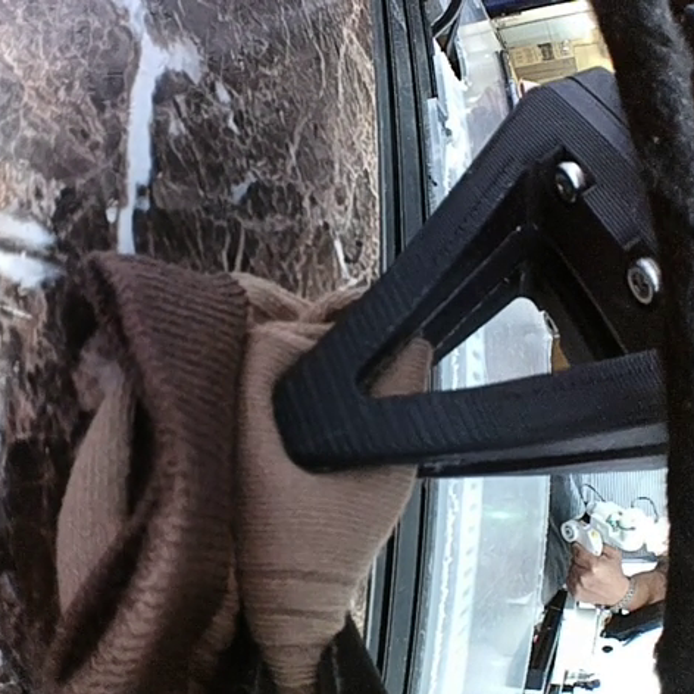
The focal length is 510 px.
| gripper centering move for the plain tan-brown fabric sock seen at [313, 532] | right: 0.002 m and up: 0.030 m |
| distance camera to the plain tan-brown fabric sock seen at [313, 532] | 0.077 m |
